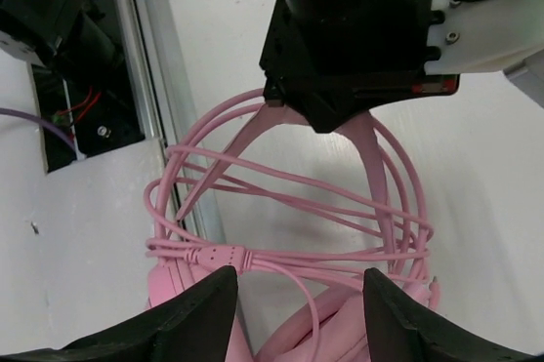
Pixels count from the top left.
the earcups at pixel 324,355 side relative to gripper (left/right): Right
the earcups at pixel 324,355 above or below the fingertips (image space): Below
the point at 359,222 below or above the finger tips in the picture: Above
